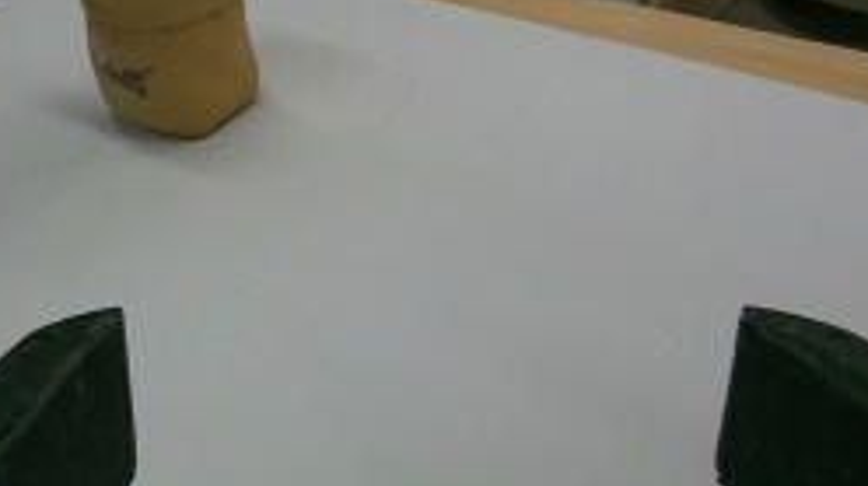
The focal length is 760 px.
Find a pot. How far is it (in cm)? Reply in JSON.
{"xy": [166, 29], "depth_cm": 34.0}
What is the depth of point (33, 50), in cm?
47.5
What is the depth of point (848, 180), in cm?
30.8
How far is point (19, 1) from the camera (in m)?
0.538
